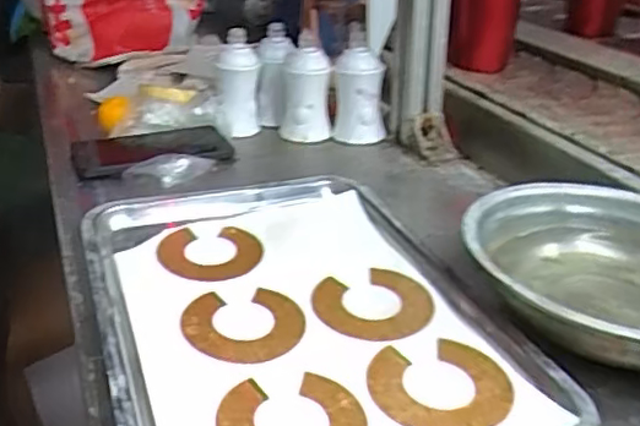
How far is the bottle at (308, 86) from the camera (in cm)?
80.6
